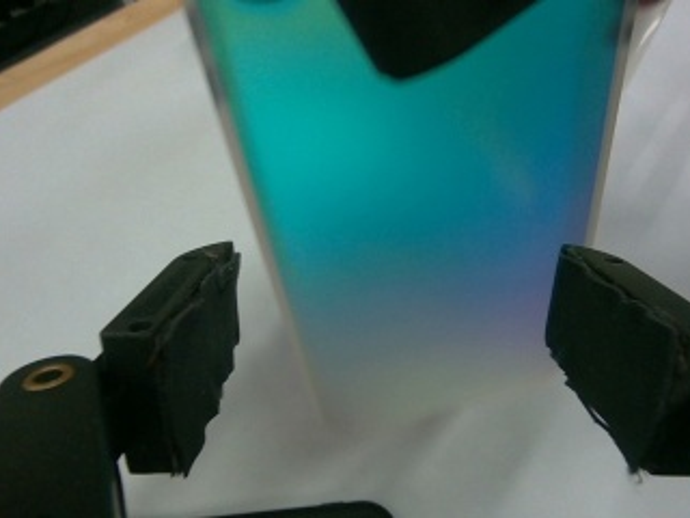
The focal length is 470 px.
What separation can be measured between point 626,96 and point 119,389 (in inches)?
13.42

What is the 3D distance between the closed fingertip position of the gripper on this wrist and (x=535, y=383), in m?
0.12

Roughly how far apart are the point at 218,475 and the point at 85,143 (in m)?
0.24

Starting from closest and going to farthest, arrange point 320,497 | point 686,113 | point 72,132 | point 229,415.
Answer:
point 320,497 < point 229,415 < point 686,113 < point 72,132

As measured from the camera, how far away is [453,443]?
7.23 inches

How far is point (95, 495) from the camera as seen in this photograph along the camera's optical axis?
0.151 feet

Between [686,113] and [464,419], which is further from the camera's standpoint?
[686,113]

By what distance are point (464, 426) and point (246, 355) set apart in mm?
99

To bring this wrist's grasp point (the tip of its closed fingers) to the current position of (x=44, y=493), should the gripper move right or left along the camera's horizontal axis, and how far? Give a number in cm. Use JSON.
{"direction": "left", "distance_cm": 4.1}

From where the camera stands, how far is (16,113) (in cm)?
34.3

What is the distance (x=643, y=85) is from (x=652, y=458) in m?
0.31

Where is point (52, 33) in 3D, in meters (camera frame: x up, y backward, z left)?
(0.821, -1.692, 1.062)

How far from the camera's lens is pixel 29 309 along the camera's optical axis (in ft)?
0.78

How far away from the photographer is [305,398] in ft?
0.66

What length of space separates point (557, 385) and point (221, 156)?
0.747ft

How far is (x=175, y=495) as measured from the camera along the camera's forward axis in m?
0.18

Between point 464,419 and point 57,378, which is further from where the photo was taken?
point 464,419

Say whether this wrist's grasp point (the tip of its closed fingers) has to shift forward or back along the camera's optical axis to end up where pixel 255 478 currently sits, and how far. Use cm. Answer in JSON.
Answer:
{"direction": "forward", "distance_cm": 7.0}

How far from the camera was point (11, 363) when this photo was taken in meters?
0.22

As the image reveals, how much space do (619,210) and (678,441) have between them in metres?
0.21

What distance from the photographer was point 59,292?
9.58 inches

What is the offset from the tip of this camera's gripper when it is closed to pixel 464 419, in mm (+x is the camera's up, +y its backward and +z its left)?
(-59, -76, -37)

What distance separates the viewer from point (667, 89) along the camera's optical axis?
0.30 m

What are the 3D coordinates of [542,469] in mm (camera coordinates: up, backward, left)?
(-80, -176, -75)

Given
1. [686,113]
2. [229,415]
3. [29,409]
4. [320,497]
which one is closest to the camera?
[29,409]

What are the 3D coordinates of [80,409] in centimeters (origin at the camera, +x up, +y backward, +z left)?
(-1.9, -5.9, 3.3)

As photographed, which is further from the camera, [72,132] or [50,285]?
[72,132]
